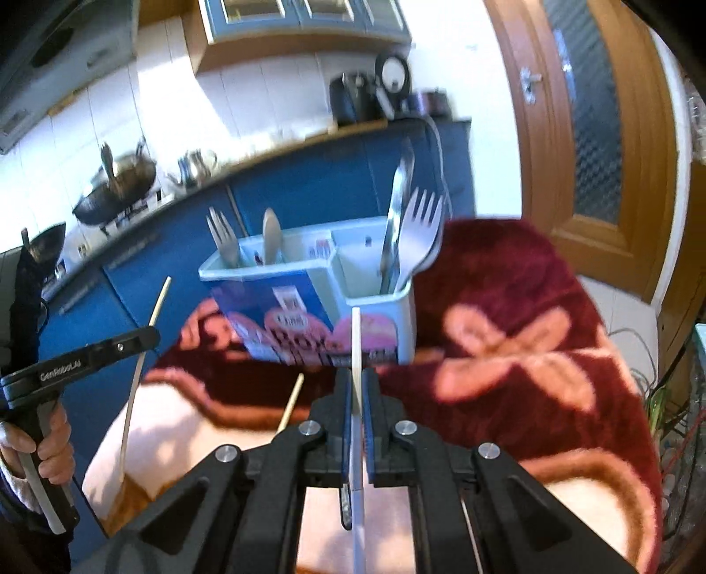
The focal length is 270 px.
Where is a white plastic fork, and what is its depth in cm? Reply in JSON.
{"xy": [420, 226], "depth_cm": 18.4}
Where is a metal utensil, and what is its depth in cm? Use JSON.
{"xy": [403, 176], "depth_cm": 18.3}
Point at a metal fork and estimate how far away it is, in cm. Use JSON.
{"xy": [221, 232], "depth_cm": 24.9}
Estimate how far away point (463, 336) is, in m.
0.257
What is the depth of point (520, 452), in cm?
13.7
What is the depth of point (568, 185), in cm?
87.6
